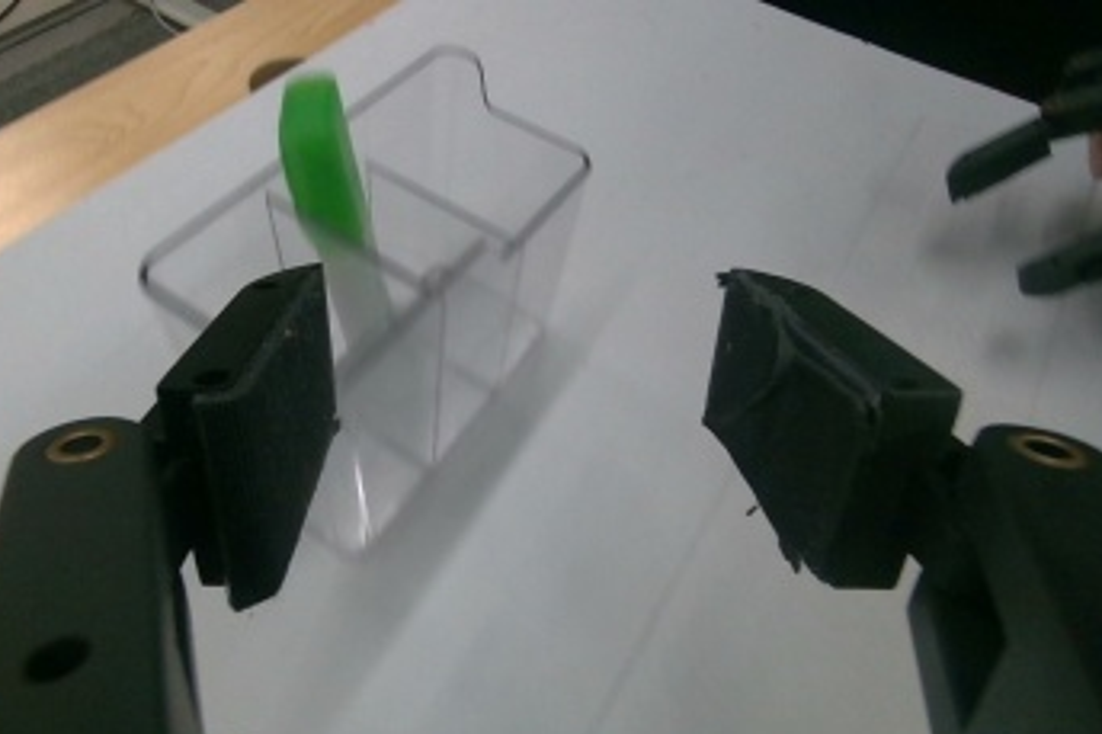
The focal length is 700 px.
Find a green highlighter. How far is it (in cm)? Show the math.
Pixel: (344, 190)
Endpoints: (300, 215), (362, 200)
Size in the image = √((362 − 300)² + (215 − 200)²) = 64 px
Actual size ≈ 1.8 cm
Depth = focal length × actual size ÷ size in the image = 700 × 1.8 ÷ 64 = 19.7 cm
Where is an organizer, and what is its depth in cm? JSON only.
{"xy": [475, 181], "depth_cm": 25.2}
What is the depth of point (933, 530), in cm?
7.7
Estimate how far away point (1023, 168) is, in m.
0.31
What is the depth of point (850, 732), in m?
0.21
